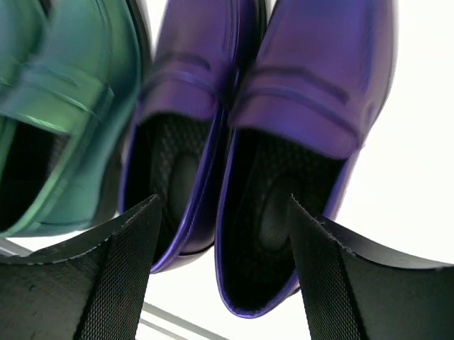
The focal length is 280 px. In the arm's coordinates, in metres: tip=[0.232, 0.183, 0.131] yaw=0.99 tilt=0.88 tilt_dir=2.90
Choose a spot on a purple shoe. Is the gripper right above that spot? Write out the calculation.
Purple shoe: at (311, 98)
Going straight down, the gripper lands at: (261, 186)
Error right in the picture ≈ 0.042 m
Error up in the picture ≈ 0.058 m
Picture right, in the arm's axes = (cos(yaw), sin(yaw)) = (cos(0.99), sin(0.99)) = (0.549, 0.836)
Picture up, in the arm's axes = (-sin(yaw), cos(yaw)) = (-0.836, 0.549)
Move = error right * picture right + error up * picture up = 0.042 * (0.549, 0.836) + 0.058 * (-0.836, 0.549) = (-0.025, 0.067) m
New position = tip + move = (0.232, 0.183) + (-0.025, 0.067) = (0.207, 0.250) m
Distance to move = sqrt((-0.025)^2 + 0.067^2) = 0.072 m
Lined up (within 0.02 m)? 0.072 >= 0.02, so no
